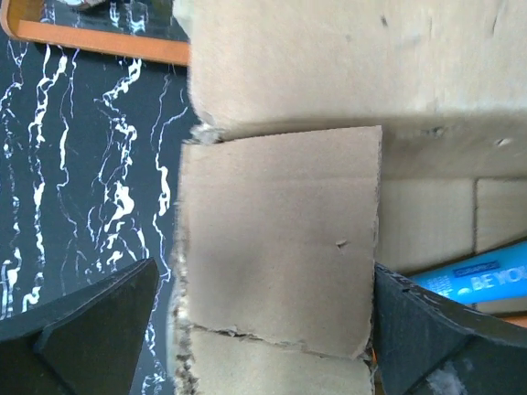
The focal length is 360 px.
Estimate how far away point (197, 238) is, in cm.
15.2
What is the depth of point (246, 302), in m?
0.145
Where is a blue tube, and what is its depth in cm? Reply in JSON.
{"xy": [512, 272], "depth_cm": 25.6}
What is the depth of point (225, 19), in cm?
14.3
